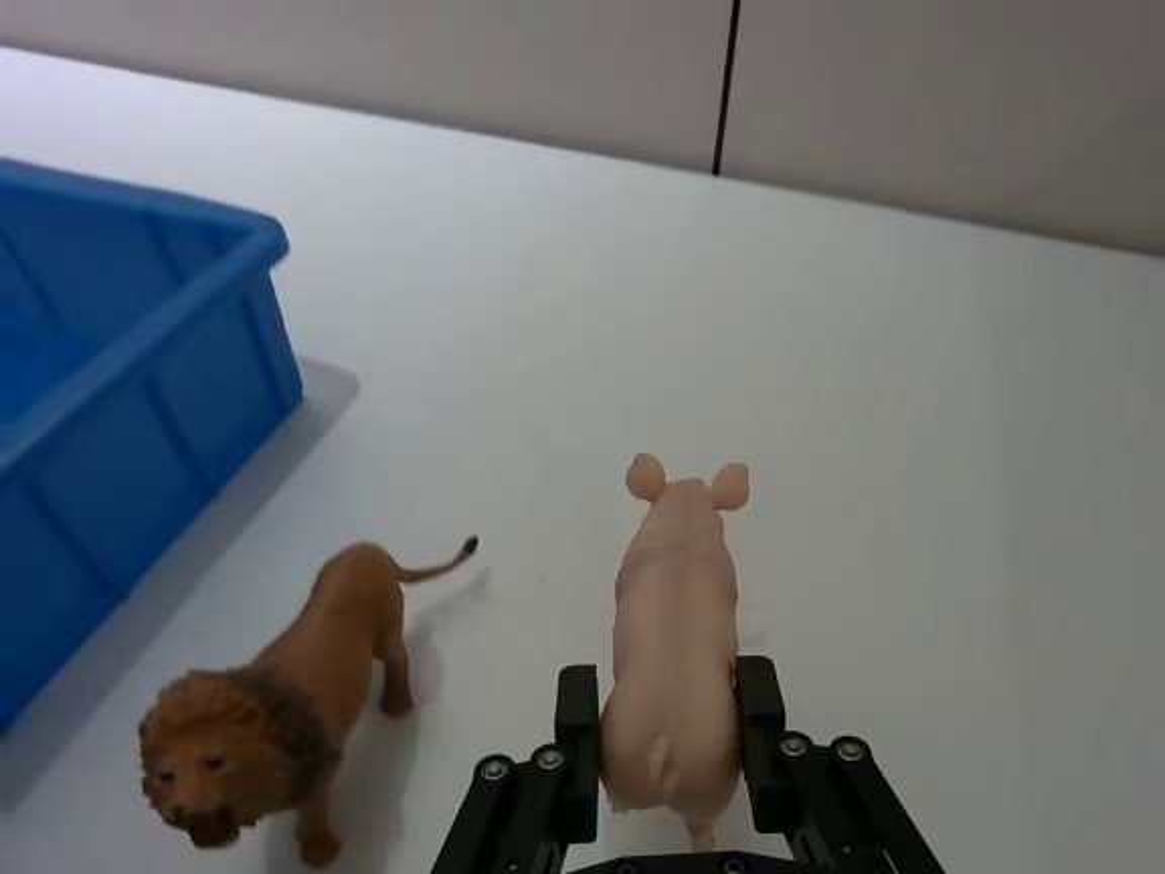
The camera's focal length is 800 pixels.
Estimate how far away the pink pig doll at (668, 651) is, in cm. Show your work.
True size ≈ 2.6 cm
Opposite edges: (613, 650), (737, 654)
Apparent size = √((737 − 613)² + (654 − 650)²) = 124 px
Distance from the camera = focal length × true size / apparent size = 800 × 2.6 / 124 = 16.8 cm
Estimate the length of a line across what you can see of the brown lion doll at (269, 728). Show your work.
True size ≈ 7.8 cm
Opposite edges: (209, 848), (363, 543)
Apparent size = √((363 − 209)² + (848 − 543)²) = 342 px
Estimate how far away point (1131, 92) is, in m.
0.387
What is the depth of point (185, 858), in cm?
19.7
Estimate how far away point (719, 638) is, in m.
0.170
